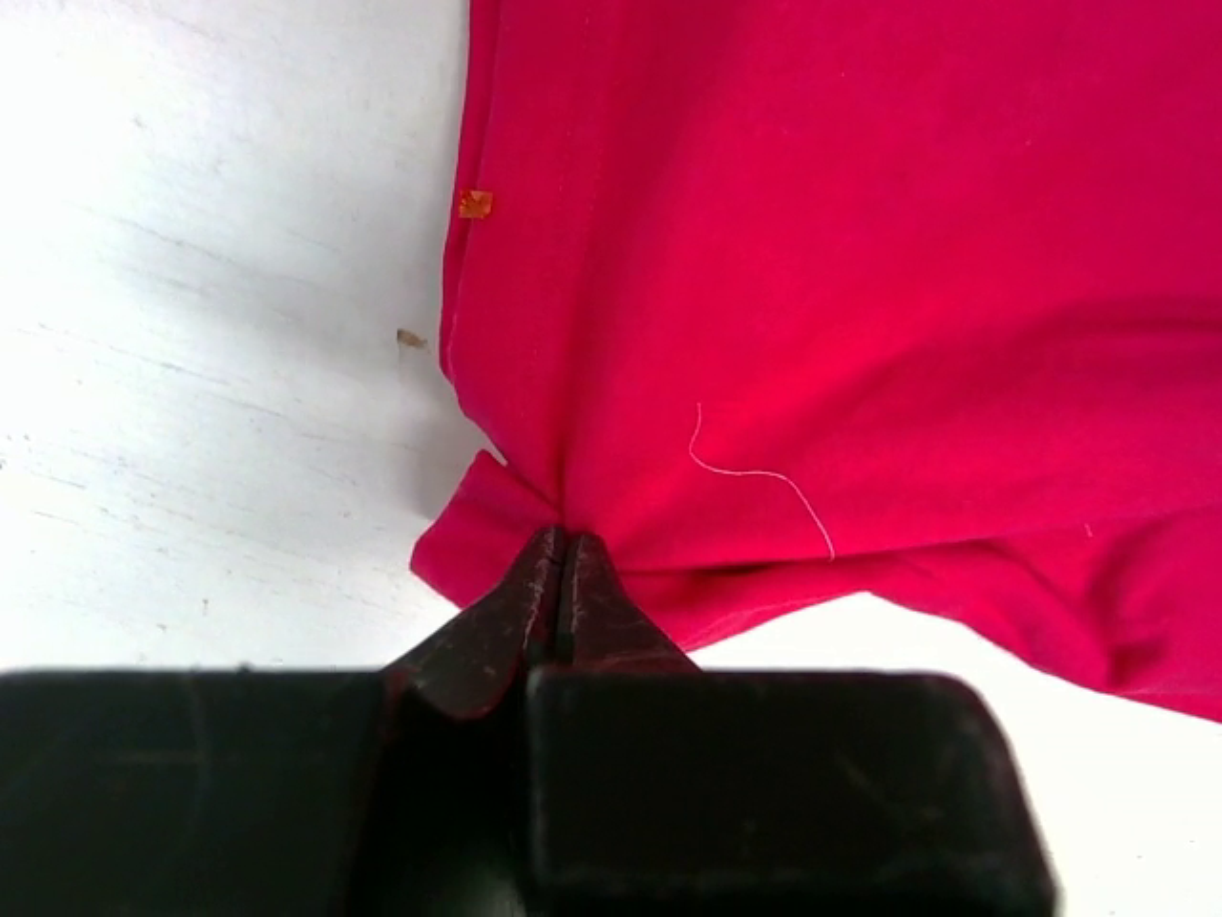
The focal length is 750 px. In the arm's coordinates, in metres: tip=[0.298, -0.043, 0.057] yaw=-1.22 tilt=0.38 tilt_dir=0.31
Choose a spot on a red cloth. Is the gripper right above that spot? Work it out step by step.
Red cloth: at (905, 237)
Spot straight below the gripper: (572, 491)
Gap right in the image ≈ 0.072 m
Gap up in the image ≈ 0.052 m
Image right, in the arm's axes = (cos(yaw), sin(yaw)) = (cos(-1.22), sin(-1.22)) = (0.344, -0.939)
Image up, in the arm's axes = (-sin(yaw), cos(yaw)) = (0.939, 0.344)
Move = gap right * image right + gap up * image up = 0.072 * (0.344, -0.939) + 0.052 * (0.939, 0.344) = (0.074, -0.050) m
Goal = tip + move = (0.298, -0.043) + (0.074, -0.050) = (0.372, -0.093) m
Length of the move = sqrt(0.074^2 + (-0.050)^2) = 0.089 m
Lined up (within 0.02 m)? 0.089 >= 0.02, so no
